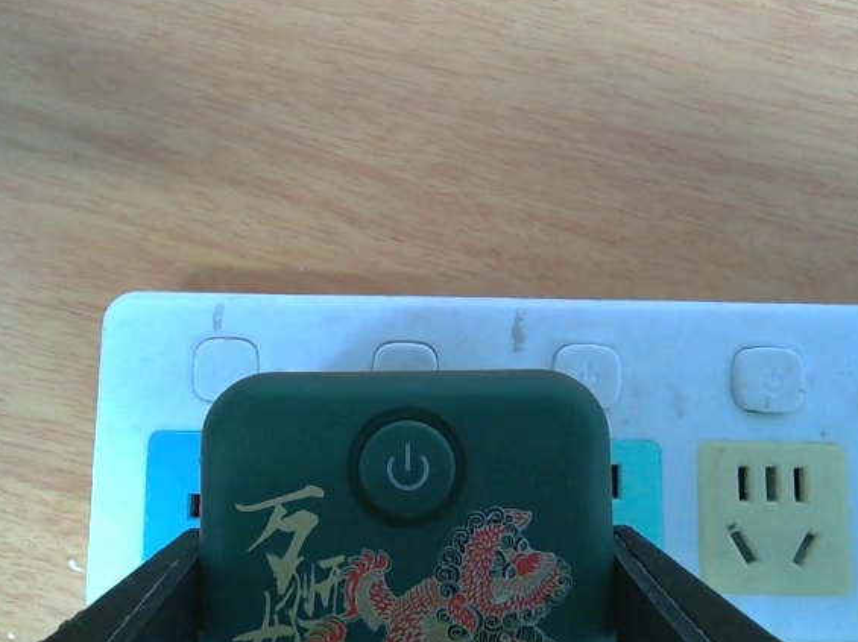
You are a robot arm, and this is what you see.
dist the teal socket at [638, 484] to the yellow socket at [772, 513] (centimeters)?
3.1 cm
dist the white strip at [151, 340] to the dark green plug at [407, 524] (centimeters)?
9.0 cm
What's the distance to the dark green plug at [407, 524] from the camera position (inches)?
3.0 in
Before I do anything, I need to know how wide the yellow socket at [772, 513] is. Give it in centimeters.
3.4 cm
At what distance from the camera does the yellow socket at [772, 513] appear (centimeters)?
13.3 cm
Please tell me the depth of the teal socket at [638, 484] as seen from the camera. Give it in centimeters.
13.4 cm
